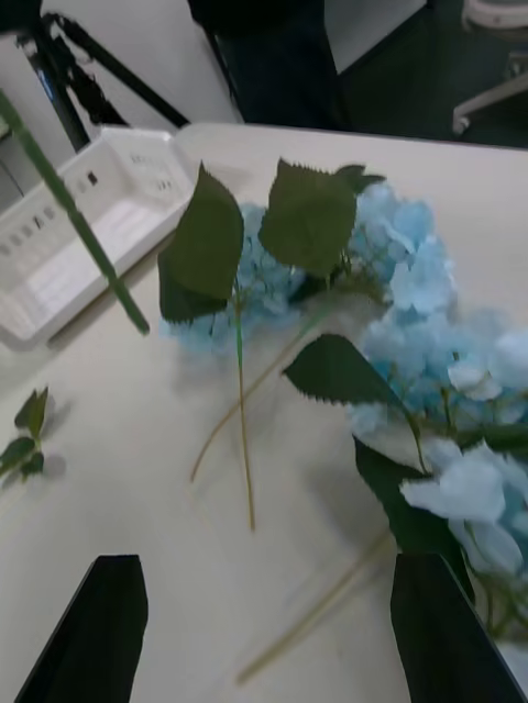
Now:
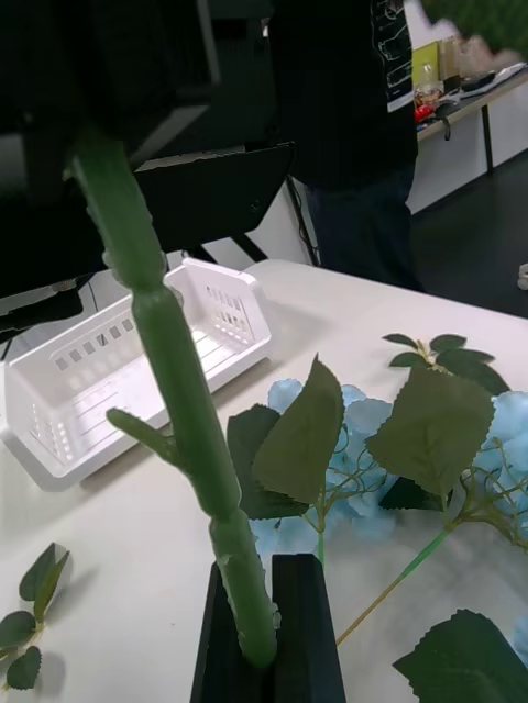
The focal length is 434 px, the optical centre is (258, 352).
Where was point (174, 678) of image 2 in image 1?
[145, 445]
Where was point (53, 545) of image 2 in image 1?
[34, 392]
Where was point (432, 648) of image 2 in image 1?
[303, 357]
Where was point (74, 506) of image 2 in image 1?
[45, 363]
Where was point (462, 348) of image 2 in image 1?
[361, 175]
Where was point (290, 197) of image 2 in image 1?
[217, 60]
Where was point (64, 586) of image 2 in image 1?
[50, 415]
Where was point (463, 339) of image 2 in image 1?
[363, 167]
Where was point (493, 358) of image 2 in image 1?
[385, 178]
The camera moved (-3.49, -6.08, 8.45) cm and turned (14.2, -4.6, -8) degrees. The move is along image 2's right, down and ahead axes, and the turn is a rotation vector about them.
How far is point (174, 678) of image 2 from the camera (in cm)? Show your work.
Match in image 1: (145, 445)
Lens distortion: too large to triangulate
Estimated depth ≈ 31.5 cm
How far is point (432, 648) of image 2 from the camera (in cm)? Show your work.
Match in image 1: (303, 357)
Lens distortion: small
Corrected for the turn = (303, 357) rotated by (-14.2, 4.6, 8) degrees = (332, 477)
Parallax in y = 477 - 648 = -171 px
Pixels from centre = 477 - 352 = 125 px
Depth = (focal length × move down - pixels from centre × move ahead) / parallax = (434 × (-6.08) - 125 × 8.45) / (-171) = (-2638.72 - 1056.25) / (-171) = -3694.97 / (-171) = 21.6 cm
